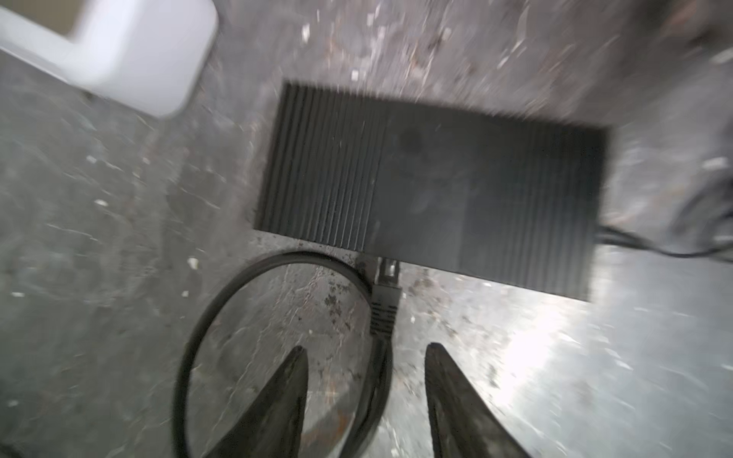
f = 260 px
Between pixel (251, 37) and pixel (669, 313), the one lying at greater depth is pixel (251, 37).
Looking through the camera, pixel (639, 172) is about one hundred thirty millimetres away.
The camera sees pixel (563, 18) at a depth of one hundred forty-one millimetres.
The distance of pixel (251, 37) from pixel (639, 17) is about two hundred eighteen millimetres.
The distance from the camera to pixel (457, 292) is one hundred thirty-three millimetres.
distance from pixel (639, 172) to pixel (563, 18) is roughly eighty-seven millimetres
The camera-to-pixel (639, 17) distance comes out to one hundred thirty-seven millimetres.
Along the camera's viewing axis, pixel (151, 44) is one hundred twenty-four millimetres out.
